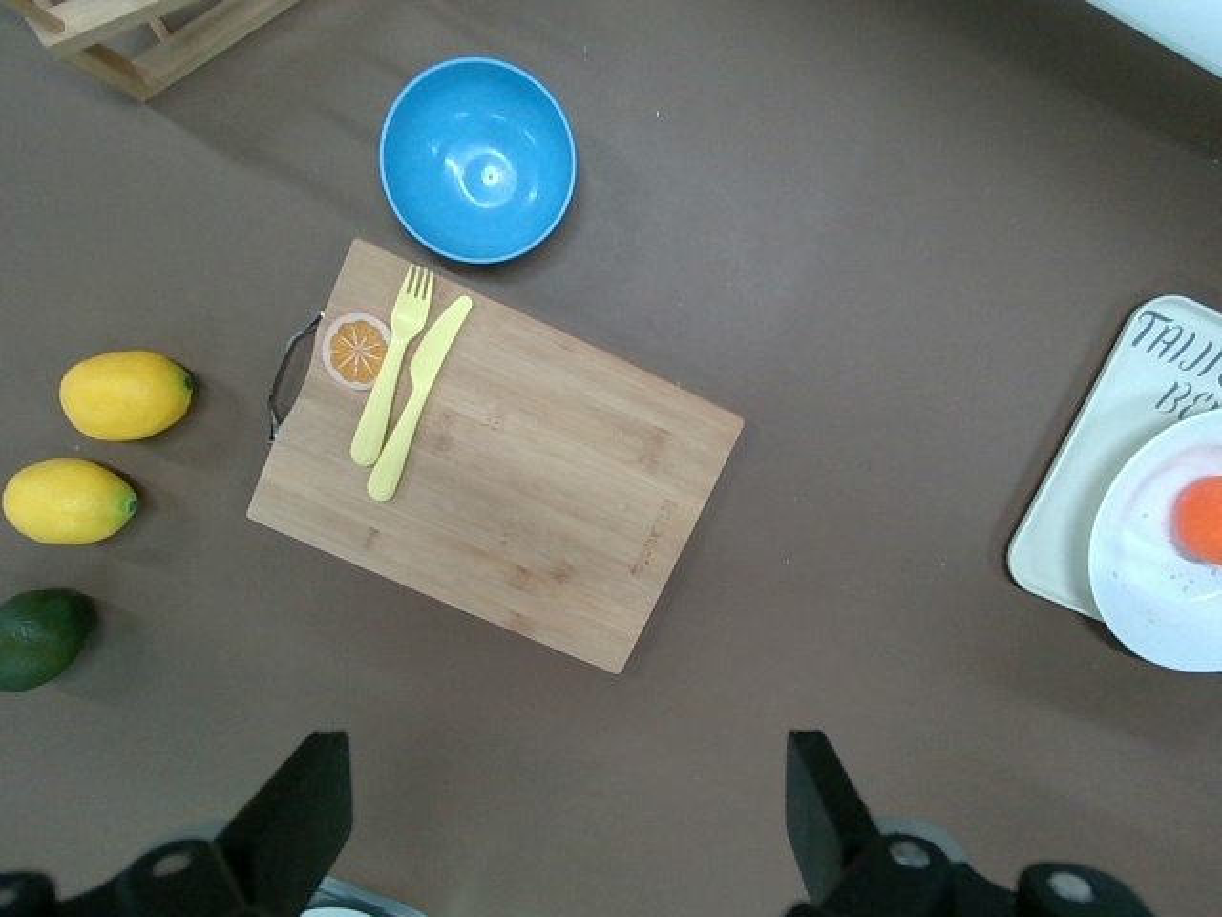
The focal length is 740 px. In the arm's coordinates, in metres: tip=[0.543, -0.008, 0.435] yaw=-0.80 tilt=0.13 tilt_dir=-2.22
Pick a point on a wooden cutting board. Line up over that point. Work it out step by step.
Wooden cutting board: pixel (562, 472)
Spot straight below the gripper: (592, 429)
Offset right in the picture ~ -0.025 m
Offset up in the picture ~ -0.034 m
Picture right, in the arm's axes = (cos(yaw), sin(yaw)) = (cos(-0.80), sin(-0.80)) = (0.697, -0.717)
Picture up, in the arm's axes = (-sin(yaw), cos(yaw)) = (0.717, 0.697)
Move = offset right * picture right + offset up * picture up = -0.025 * (0.697, -0.717) + (-0.034) * (0.717, 0.697) = (-0.042, -0.006) m
Goal = tip + move = (0.543, -0.008) + (-0.042, -0.006) = (0.501, -0.014) m
Distance to move = sqrt((-0.042)**2 + (-0.006)**2) = 0.042 m
Lined up before moving (within 0.02 m)? 0.042 >= 0.02, so no
